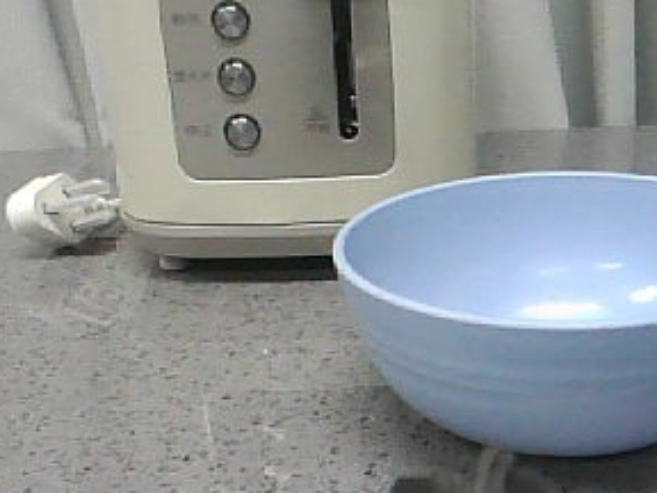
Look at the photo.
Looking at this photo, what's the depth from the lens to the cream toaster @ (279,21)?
41.7 cm
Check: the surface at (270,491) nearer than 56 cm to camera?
Yes
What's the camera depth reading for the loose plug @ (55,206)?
49.6 cm
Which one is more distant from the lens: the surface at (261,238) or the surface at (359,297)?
The surface at (261,238)
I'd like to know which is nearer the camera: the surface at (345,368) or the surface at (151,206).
The surface at (345,368)
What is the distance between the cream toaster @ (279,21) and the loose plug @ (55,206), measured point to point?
14.2 cm
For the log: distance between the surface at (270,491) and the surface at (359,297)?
5.9 cm
